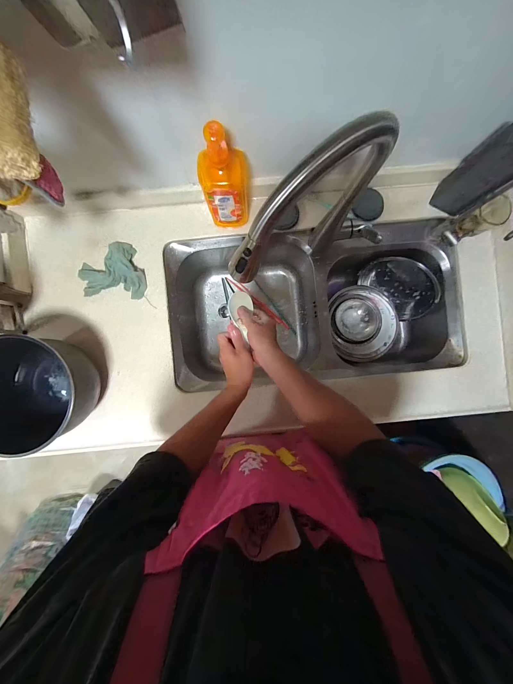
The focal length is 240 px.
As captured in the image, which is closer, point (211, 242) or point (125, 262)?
point (125, 262)

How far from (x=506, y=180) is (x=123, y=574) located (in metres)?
0.853

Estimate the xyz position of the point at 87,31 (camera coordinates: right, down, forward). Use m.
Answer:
(-0.191, -0.351, 0.274)

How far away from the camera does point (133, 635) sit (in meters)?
0.167

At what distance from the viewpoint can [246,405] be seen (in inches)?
25.00

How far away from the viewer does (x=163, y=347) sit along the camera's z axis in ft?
2.037

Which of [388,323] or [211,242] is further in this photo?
[388,323]

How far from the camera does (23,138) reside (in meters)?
0.221

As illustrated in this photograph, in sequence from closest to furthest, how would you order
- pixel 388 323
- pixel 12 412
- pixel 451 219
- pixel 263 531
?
pixel 263 531 → pixel 12 412 → pixel 451 219 → pixel 388 323

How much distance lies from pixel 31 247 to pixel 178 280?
36.6cm

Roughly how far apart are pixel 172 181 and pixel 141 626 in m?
0.710

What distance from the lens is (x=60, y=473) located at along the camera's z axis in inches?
57.84

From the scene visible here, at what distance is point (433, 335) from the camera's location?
0.715 meters

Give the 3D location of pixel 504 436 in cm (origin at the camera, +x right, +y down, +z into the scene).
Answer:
(73.1, 27.8, 71.5)

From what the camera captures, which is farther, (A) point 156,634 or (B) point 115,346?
(B) point 115,346

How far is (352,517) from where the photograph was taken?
0.793ft

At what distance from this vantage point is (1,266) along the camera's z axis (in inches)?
22.87

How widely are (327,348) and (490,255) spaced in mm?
486

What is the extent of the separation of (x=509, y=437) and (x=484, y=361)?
269mm

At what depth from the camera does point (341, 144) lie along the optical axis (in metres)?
0.241

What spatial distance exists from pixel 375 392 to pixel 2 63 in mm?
775

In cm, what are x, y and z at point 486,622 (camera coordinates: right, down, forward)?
(15.4, 18.8, 16.3)

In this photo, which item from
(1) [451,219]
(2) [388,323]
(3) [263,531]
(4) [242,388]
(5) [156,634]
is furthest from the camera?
(2) [388,323]
